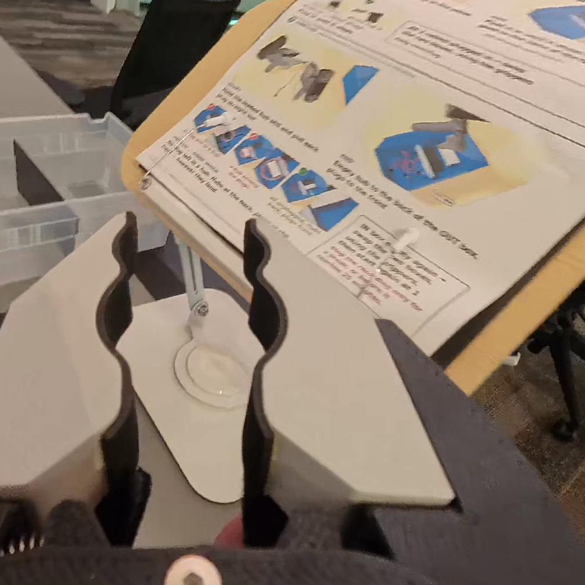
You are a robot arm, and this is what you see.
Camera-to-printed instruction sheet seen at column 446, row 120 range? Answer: 13.4 in.
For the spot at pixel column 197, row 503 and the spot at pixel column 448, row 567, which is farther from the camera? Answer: The spot at pixel column 197, row 503.
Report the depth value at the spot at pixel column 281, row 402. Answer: 3.1 in.
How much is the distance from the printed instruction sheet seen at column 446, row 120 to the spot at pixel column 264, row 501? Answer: 11.9 in.
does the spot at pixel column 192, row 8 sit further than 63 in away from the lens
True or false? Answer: False.
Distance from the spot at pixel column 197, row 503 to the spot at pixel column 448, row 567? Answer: 13.7 in.
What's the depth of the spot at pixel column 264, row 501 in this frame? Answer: 14.3 in.
